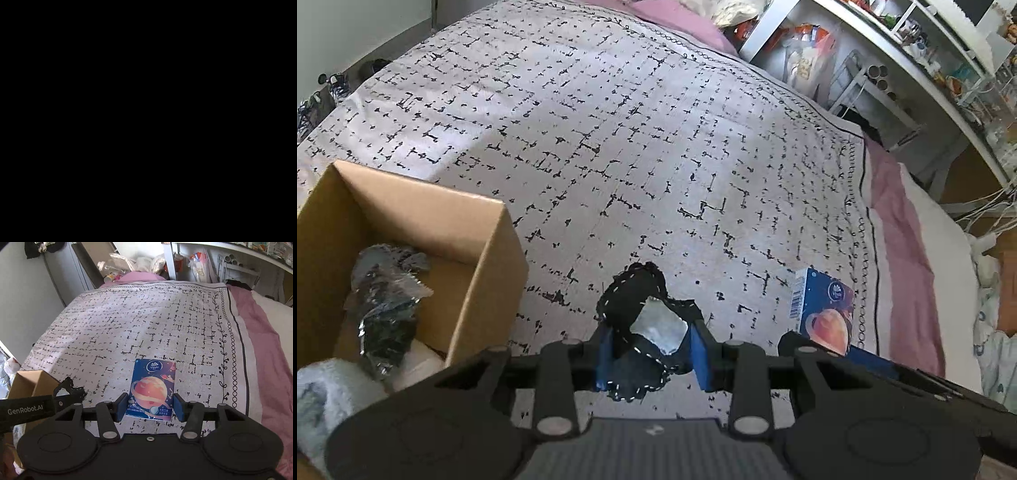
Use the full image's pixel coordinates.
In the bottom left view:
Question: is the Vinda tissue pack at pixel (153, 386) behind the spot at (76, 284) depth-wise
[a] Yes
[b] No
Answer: b

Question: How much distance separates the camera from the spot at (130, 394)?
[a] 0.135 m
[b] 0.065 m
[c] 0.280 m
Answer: a

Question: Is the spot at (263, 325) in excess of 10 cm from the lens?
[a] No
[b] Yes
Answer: b

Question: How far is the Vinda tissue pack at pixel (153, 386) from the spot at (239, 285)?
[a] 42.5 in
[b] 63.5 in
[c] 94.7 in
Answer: a

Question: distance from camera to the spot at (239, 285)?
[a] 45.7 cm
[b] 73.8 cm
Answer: b

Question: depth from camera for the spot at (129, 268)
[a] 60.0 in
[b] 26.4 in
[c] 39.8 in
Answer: b

